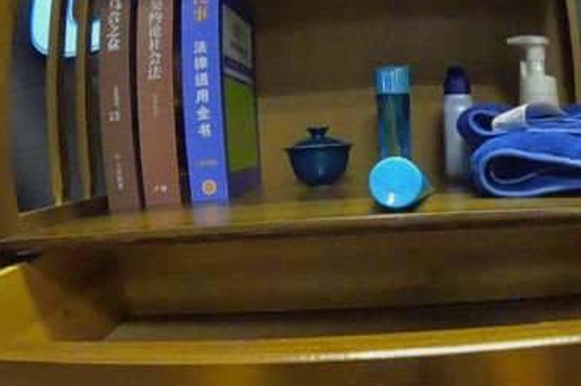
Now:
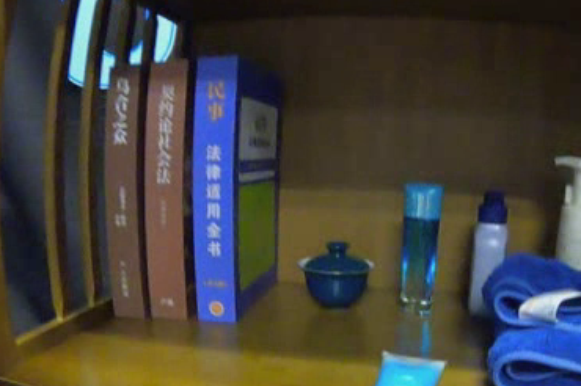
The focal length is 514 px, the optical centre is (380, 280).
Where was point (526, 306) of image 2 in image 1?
[498, 119]
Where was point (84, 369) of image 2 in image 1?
[89, 226]
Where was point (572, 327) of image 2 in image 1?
[542, 130]
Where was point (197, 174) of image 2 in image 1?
[185, 68]
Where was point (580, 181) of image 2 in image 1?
[531, 54]
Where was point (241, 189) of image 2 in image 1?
[226, 81]
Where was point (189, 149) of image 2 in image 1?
[177, 48]
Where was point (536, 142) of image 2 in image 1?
[487, 37]
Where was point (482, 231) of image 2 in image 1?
[450, 101]
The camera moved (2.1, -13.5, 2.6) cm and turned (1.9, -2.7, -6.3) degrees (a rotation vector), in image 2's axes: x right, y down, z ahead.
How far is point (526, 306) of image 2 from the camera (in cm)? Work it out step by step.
In image 1: (498, 119)
Lens distortion: too large to triangulate
Depth by eye: about 33.8 cm
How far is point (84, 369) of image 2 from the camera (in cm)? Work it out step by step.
In image 1: (89, 226)
Lens distortion: too large to triangulate
Depth by eye: about 33.5 cm
